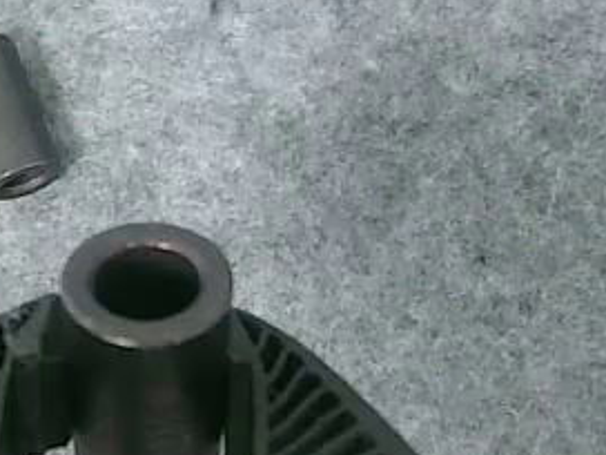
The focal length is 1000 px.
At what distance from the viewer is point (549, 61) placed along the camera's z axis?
22.4 centimetres

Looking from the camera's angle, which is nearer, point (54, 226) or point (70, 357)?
point (70, 357)

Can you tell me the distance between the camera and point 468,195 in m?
0.220

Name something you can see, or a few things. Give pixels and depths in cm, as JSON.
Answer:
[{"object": "upright sleeve", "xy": [143, 393], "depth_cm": 11.4}]

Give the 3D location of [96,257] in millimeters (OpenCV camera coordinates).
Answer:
(-25, 4, 119)

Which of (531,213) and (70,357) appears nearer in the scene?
(70,357)

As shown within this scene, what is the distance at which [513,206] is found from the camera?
21.9 centimetres

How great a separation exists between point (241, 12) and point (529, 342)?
9.6cm

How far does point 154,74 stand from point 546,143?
0.290ft

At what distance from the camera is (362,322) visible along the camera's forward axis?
0.217 m

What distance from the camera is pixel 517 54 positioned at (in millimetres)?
225

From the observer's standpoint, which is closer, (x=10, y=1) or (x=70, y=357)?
(x=70, y=357)

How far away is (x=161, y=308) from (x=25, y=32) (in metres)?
0.130

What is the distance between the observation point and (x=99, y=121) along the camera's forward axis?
0.229 metres

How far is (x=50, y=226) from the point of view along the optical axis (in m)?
0.225

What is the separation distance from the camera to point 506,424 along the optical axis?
211 millimetres

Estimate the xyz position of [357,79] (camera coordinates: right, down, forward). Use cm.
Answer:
(1.2, -3.3, 22.6)
